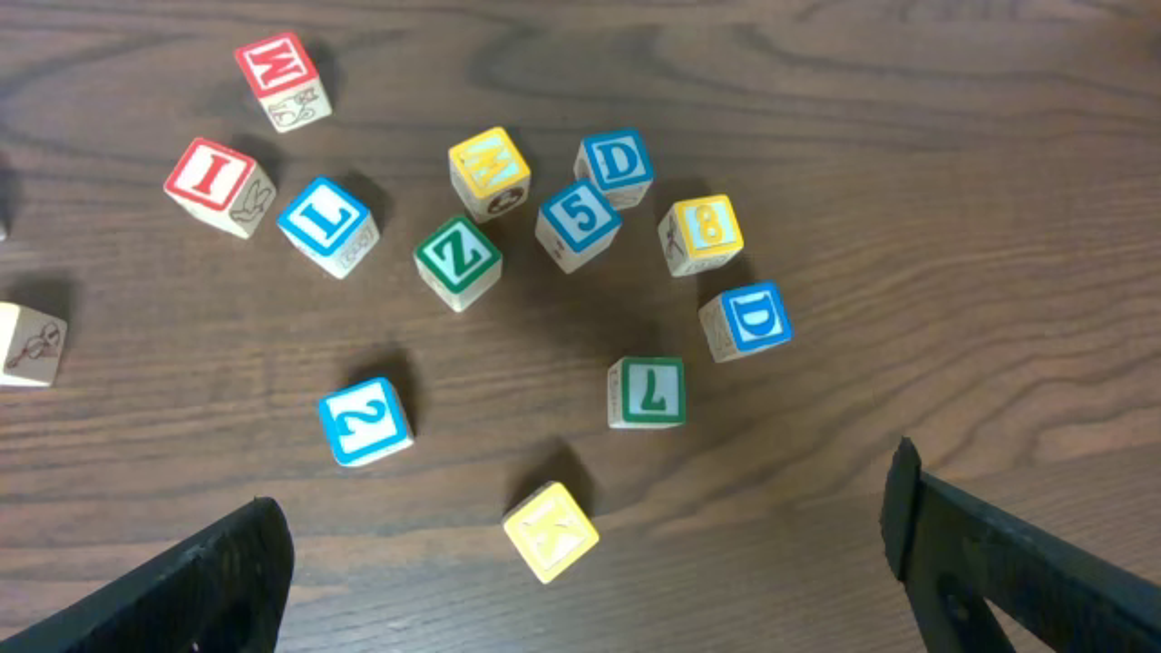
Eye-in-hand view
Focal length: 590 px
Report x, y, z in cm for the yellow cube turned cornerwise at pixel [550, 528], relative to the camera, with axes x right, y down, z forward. [-1.0, 8.6, 24.8]
